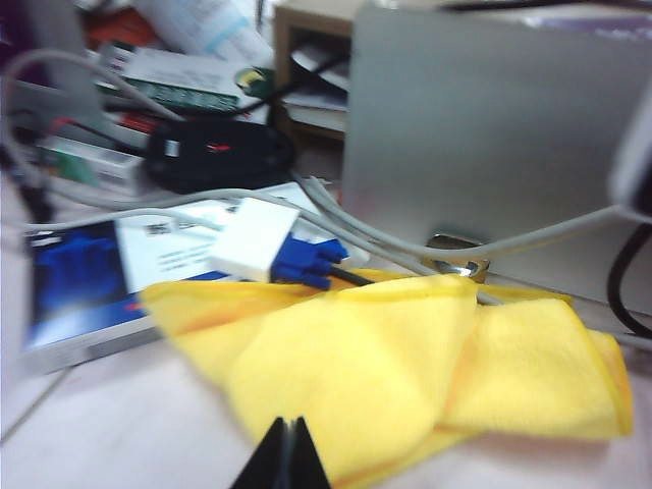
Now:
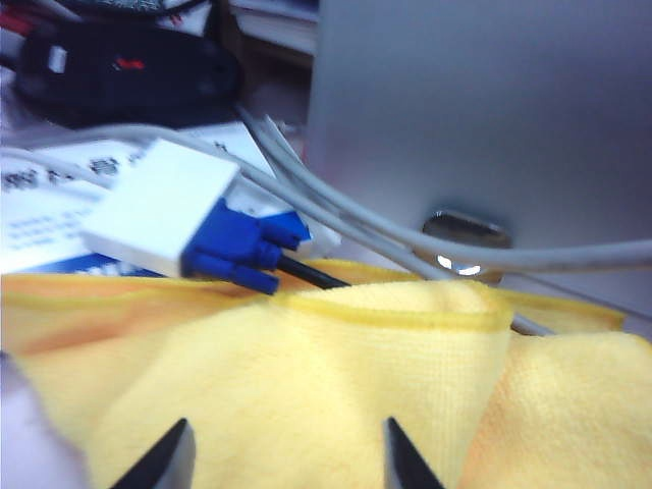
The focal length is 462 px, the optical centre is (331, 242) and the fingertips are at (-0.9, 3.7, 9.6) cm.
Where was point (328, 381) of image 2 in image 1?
[366, 338]
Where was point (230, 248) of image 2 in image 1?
[299, 262]
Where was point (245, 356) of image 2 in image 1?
[314, 326]
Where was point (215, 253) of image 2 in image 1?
[289, 265]
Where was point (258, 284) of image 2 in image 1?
[318, 284]
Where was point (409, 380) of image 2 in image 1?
[415, 332]
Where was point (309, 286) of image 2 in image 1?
[350, 285]
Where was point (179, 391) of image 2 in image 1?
[276, 349]
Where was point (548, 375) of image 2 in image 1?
[503, 325]
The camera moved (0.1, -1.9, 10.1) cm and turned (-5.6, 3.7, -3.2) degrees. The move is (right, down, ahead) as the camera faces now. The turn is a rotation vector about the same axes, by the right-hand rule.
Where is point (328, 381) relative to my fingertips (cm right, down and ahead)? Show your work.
Match in image 1: (366, 338)
Lens distortion: small
Corrected for the turn = (366, 338) rotated by (5.6, -3.7, 3.2) degrees = (332, 292)
Parallax in y = 292 - 381 = -89 px
Pixels from centre = 292 - 242 = 50 px
Depth = (focal length × move down - pixels from centre × move ahead) / parallax = (462 × (-1.9) - 50 × 10.1) / (-89) = (-877.8 - 505) / (-89) = -1382.8 / (-89) = 15.5 cm
Right of the camera = (x - centre x) × depth / focal length = (328 - 331) × 15.5 / 462 = -0.1 cm
Down from the camera = (y - centre y) × depth / focal length = (381 - 242) × 15.5 / 462 = 4.7 cm
Offset = (right, down, depth) - fingertips = (-0.1, 4.7, 15.5) - (-0.9, 3.7, 9.6) = (0.8, 1.0, 5.9) cm
Between the fingers? no
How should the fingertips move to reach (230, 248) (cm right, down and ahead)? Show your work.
Match in image 1: (299, 262)
Lens distortion: small
Corrected for the turn = (299, 262) rotated by (5.6, -3.7, 3.2) degrees = (269, 214)
Parallax in x = 269 - 230 = 39 px
Pixels from centre = 269 - 331 = -62 px
Depth = (focal length × move right - pixels from centre × move ahead) / parallax = (462 × 0.1 - (-62) × 10.1) / 39 = (46.2 - (-626.2)) / 39 = 672.4 / 39 = 17.2 cm
Right of the camera = (x - centre x) × depth / focal length = (230 - 331) × 17.2 / 462 = -3.8 cm
Down from the camera = (y - centre y) × depth / focal length = (248 - 242) × 17.2 / 462 = 0.2 cm
Offset = (right, down, depth) - fingertips = (-3.8, 0.2, 17.2) - (-0.9, 3.7, 9.6) = (-2.9, -3.5, 7.6) cm
Between the fingers? no
